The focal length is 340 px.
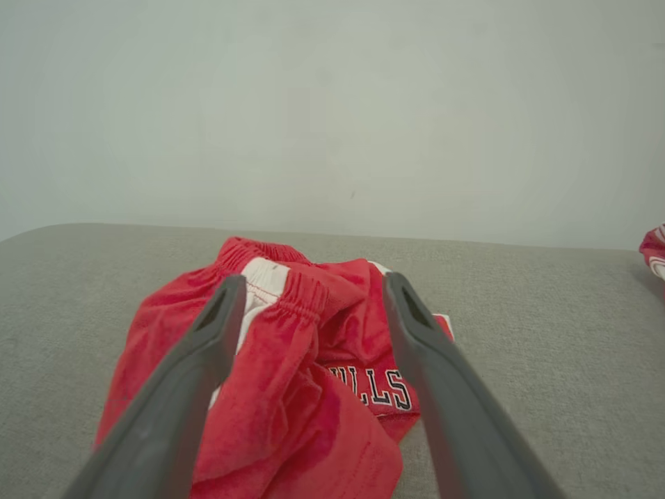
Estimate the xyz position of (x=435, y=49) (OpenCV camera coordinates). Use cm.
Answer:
(13.7, -26.7, 47.2)

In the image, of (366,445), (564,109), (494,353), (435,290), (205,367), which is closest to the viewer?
(205,367)

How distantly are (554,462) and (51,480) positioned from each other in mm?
280

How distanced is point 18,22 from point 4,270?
20.24 inches

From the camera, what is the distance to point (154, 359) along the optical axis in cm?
15.2

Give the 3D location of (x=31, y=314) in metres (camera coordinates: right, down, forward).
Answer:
(-0.287, 0.061, 0.309)

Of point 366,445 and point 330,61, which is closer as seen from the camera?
point 366,445

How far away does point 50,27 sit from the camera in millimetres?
598

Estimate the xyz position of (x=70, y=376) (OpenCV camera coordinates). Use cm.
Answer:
(-19.5, 9.4, 23.9)

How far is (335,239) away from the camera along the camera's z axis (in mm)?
426

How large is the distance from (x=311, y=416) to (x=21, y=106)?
2.978ft

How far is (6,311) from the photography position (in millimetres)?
318

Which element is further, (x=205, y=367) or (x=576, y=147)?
(x=576, y=147)

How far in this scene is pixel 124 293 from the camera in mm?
326

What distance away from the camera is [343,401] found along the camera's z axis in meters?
0.16

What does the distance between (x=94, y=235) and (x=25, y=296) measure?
0.16 m

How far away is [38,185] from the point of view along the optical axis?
0.78 meters

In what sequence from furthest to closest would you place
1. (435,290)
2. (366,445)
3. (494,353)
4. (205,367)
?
1. (435,290)
2. (494,353)
3. (366,445)
4. (205,367)

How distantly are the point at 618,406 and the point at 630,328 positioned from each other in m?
0.09

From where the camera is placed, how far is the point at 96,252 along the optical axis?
0.42m

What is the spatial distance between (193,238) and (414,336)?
0.42 metres

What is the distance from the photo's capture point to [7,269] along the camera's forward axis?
0.41 meters

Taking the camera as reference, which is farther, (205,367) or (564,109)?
(564,109)
